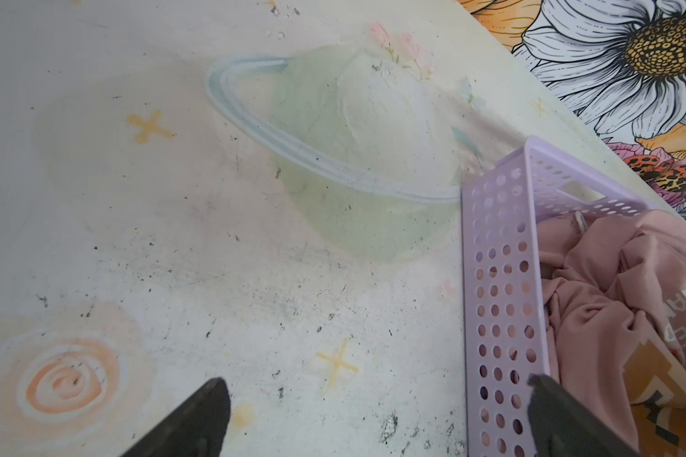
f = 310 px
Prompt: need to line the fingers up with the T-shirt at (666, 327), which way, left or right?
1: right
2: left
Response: 1

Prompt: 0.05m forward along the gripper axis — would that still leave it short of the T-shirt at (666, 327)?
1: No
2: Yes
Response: 2

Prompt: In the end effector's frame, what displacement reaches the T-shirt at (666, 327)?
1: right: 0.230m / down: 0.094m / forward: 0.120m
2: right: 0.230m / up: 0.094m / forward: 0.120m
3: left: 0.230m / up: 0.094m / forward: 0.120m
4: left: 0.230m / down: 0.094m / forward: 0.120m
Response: 1

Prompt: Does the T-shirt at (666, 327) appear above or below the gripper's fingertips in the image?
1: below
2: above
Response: 2

